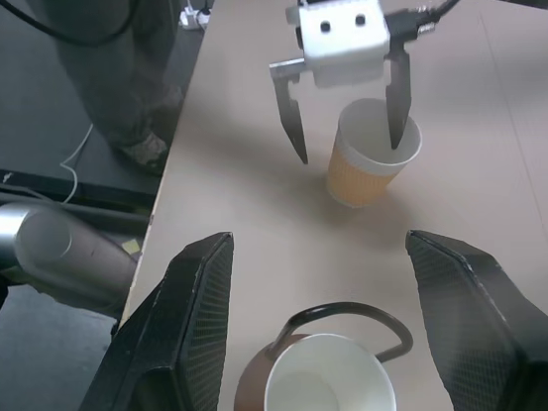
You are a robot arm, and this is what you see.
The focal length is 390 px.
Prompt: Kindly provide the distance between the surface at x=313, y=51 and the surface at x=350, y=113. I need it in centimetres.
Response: 12.2 centimetres

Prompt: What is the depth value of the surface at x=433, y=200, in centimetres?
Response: 39.1 centimetres

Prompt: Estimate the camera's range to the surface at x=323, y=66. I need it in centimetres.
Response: 22.0 centimetres

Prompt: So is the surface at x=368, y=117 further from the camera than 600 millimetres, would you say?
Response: no

